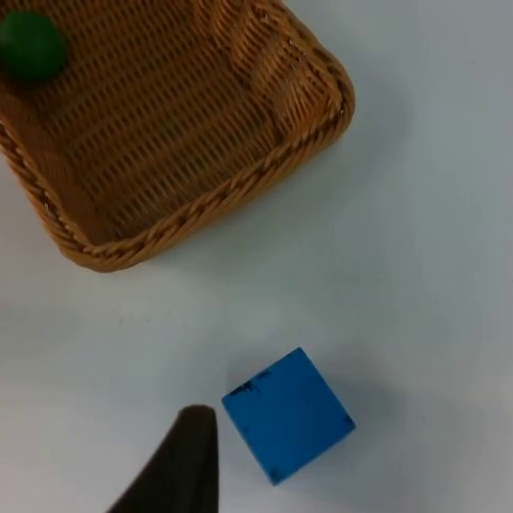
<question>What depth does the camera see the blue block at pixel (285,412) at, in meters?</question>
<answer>0.327</answer>
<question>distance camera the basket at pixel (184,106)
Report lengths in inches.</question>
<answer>17.1</answer>
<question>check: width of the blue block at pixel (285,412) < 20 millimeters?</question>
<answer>nope</answer>
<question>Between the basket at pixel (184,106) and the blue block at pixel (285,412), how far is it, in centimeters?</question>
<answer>21.9</answer>
